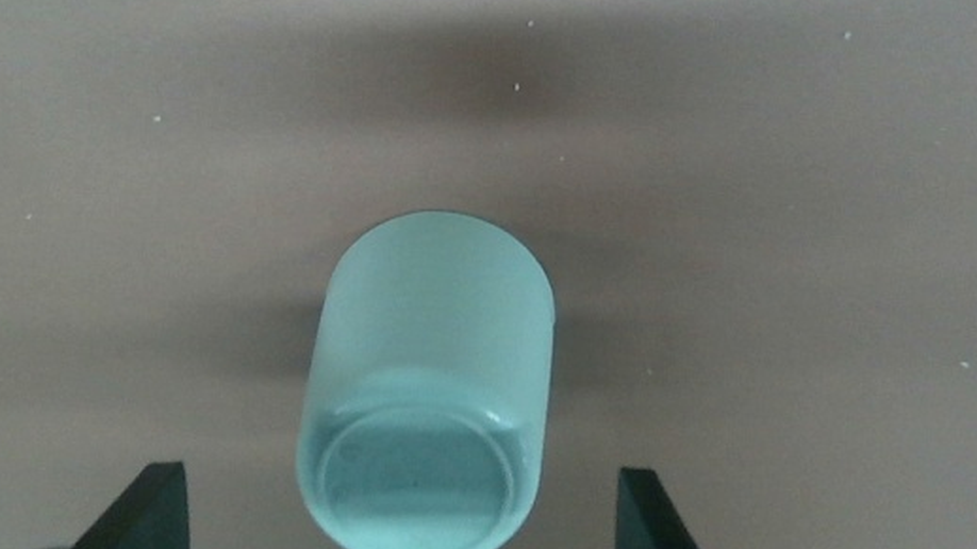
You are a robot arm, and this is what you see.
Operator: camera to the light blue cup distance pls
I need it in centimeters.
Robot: 15.8
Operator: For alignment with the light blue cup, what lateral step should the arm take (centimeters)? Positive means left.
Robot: -0.3
